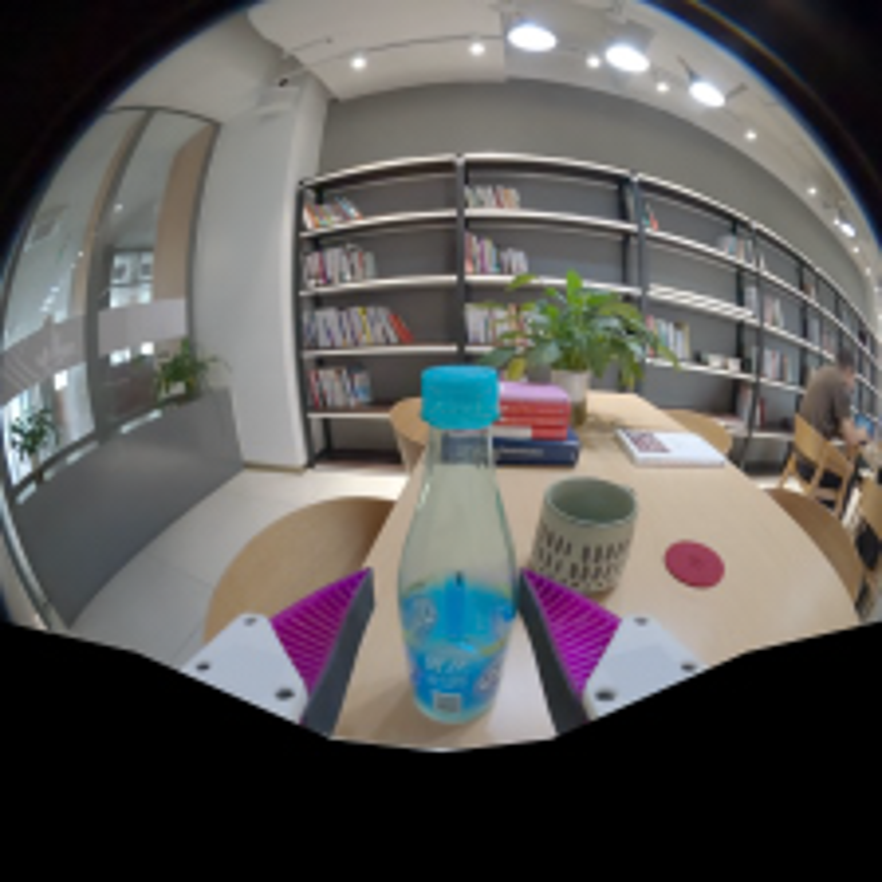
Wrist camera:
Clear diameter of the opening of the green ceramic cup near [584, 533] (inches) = 3.5
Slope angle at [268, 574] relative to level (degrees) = 65
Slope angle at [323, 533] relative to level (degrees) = 71
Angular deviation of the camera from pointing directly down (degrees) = 70
